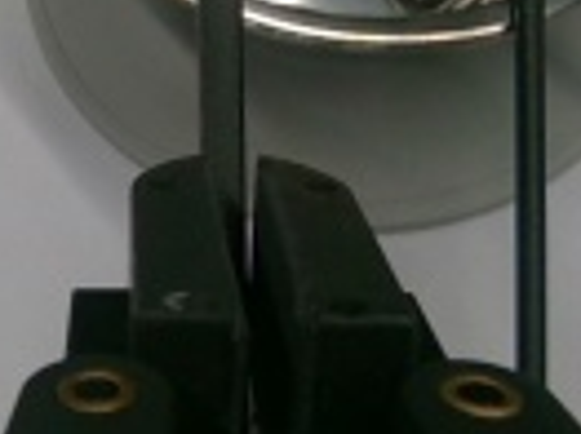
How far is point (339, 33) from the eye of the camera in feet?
0.596

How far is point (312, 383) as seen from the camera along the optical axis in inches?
2.92

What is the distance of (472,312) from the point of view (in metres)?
0.218

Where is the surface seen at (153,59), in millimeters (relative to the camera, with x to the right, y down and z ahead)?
(-33, -38, 228)

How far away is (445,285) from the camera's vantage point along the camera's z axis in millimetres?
220

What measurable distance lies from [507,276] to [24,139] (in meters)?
0.114

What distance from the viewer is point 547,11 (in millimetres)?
190

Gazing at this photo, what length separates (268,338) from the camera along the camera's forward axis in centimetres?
8.7

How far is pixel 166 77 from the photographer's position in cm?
22.7

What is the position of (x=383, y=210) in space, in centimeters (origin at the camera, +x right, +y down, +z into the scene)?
(2.0, -0.2, 22.0)

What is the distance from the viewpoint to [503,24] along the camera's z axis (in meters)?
0.186

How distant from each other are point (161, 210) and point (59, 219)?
13.1 cm

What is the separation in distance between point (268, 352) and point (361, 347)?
1.5 cm

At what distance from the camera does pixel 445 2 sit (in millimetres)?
233

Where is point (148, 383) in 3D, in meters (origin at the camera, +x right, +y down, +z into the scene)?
(-0.011, 0.012, 0.070)
